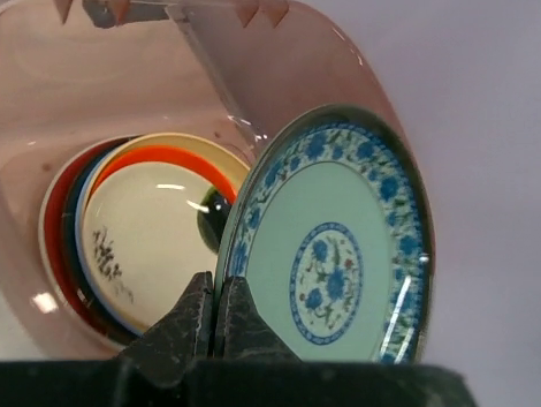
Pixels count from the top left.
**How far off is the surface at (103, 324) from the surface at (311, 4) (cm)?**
~41.0 centimetres

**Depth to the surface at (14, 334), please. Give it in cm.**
~32.8 centimetres

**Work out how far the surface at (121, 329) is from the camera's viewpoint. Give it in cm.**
~34.2 centimetres

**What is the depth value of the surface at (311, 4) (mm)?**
~528 millimetres

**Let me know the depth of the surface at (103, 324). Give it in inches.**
~13.3 inches

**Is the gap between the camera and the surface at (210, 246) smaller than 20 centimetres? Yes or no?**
no

